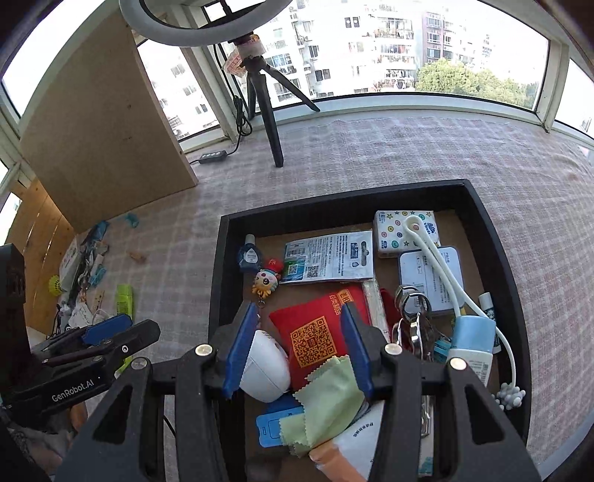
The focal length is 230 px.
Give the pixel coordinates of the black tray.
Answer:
(509,282)

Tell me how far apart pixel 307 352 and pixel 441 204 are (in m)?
0.24

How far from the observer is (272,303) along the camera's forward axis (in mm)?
256

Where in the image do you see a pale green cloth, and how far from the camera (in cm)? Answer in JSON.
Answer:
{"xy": [329, 393], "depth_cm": 15.8}

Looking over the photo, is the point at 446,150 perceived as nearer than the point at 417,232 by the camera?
No

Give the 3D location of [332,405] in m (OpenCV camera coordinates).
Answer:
(0.028, 0.127, 0.151)

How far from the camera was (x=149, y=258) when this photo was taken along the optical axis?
1.125 feet

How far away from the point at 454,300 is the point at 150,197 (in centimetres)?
54.6

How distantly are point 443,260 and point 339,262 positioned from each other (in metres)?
0.11

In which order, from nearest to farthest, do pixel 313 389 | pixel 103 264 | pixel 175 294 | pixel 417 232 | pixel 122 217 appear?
pixel 313 389
pixel 417 232
pixel 175 294
pixel 103 264
pixel 122 217

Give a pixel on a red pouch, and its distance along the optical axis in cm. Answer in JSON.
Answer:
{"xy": [316, 326], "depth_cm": 18.9}

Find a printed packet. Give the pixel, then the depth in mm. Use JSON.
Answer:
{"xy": [330, 256], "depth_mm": 243}

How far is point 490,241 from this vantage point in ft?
0.60

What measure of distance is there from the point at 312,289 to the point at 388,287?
84 millimetres

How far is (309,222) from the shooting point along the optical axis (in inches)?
10.99

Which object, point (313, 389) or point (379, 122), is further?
point (379, 122)

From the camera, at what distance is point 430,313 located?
18.4 cm

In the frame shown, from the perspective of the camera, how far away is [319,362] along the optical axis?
177 millimetres

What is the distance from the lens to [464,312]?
186 millimetres

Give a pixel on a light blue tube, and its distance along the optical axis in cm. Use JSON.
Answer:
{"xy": [473, 341], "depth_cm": 13.0}

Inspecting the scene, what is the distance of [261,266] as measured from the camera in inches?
10.76

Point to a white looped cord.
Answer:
[439,261]

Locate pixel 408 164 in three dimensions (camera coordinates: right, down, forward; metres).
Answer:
(0.173, -0.129, 0.312)
